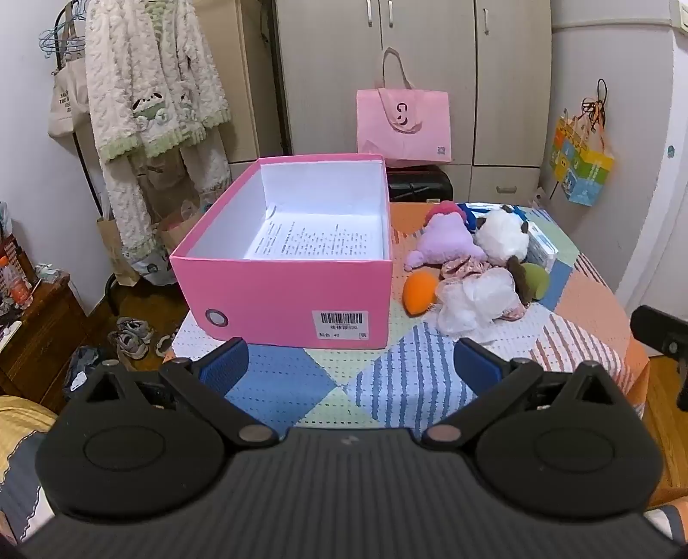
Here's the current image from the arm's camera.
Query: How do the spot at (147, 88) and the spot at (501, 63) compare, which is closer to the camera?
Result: The spot at (147, 88), I think.
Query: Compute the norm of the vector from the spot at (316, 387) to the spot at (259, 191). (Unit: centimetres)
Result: About 34.7 centimetres, straight-line.
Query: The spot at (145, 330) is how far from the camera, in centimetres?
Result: Roughly 117.4 centimetres from the viewpoint.
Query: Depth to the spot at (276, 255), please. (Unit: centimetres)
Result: Roughly 45.7 centimetres from the viewpoint.
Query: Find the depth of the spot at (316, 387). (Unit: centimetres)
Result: Roughly 28.1 centimetres.
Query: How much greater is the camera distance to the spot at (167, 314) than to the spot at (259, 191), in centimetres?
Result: My estimate is 78.4 centimetres.
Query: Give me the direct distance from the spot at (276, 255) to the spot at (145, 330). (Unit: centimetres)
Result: Just about 109.4 centimetres.
